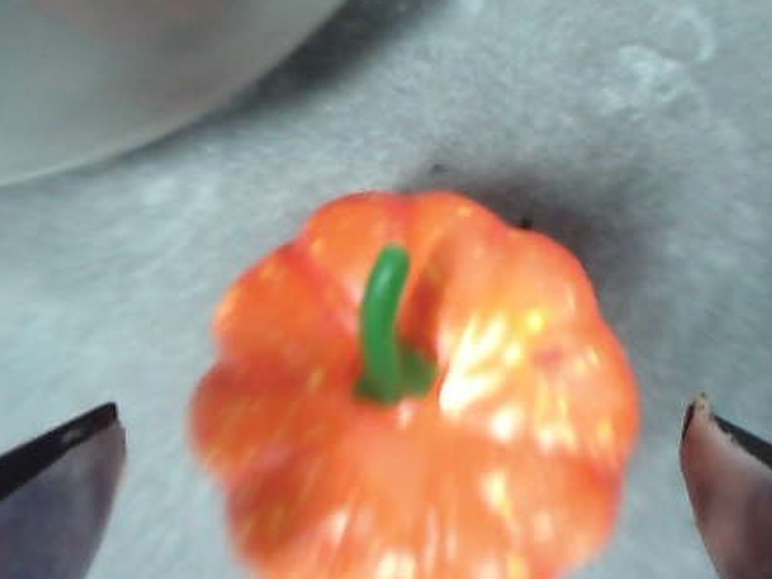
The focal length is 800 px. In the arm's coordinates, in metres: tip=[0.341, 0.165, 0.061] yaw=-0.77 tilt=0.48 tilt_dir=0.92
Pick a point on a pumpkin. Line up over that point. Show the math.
Pumpkin: pixel (414, 411)
Going straight down, the gripper lands at: (405, 425)
Gap right in the image ≈ 0.001 m
Gap up in the image ≈ 0.003 m
Image right, in the arm's axes = (cos(yaw), sin(yaw)) = (cos(-0.77), sin(-0.77)) = (0.718, -0.696)
Image up, in the arm's axes = (-sin(yaw), cos(yaw)) = (0.696, 0.718)
Move = gap right × image right + gap up × image up = 0.001 × (0.718, -0.696) + 0.003 × (0.696, 0.718) = (0.003, 0.001) m
Goal = tip + move = (0.341, 0.165) + (0.003, 0.001) = (0.344, 0.166) m
Length of the move = √(0.003² + 0.001²) = 0.003 m
Lined up already (within 0.02 m)? 0.003 < 0.02, so yes
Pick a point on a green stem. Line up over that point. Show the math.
Green stem: pixel (398, 372)
Going straight down, the gripper lands at: (405, 425)
Gap right in the image ≈ -0.001 m
Gap up in the image ≈ 0.009 m
Image right, in the arm's axes = (cos(yaw), sin(yaw)) = (cos(-0.77), sin(-0.77)) = (0.718, -0.696)
Image up, in the arm's axes = (-sin(yaw), cos(yaw)) = (0.696, 0.718)
Move = gap right × image right + gap up × image up = -0.001 × (0.718, -0.696) + 0.009 × (0.696, 0.718) = (0.006, 0.007) m
Goal = tip + move = (0.341, 0.165) + (0.006, 0.007) = (0.347, 0.172) m
Length of the move = √(0.006² + 0.007²) = 0.009 m
Lined up already (within 0.02 m)? 0.009 < 0.02, so yes
